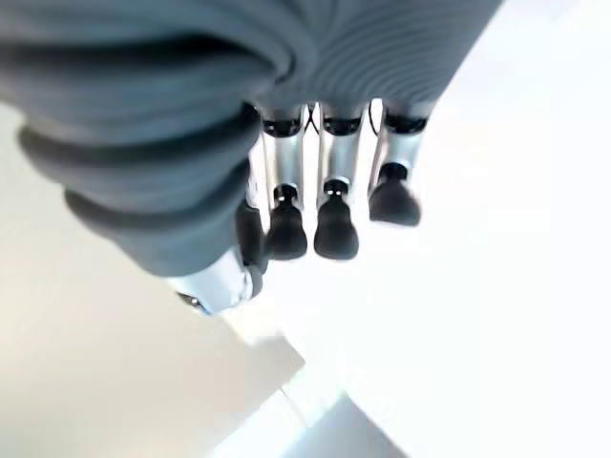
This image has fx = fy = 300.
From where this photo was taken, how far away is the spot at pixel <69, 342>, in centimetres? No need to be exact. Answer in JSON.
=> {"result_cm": 94}
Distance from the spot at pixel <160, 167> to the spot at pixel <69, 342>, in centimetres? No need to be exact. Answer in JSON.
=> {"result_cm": 115}
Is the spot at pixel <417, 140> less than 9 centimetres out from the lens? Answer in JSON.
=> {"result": false}
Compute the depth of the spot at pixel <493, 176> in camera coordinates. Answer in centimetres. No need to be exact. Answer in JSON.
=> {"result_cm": 37}
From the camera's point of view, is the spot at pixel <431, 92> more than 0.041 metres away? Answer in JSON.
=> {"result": true}
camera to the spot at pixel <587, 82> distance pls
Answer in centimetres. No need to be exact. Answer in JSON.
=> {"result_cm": 27}
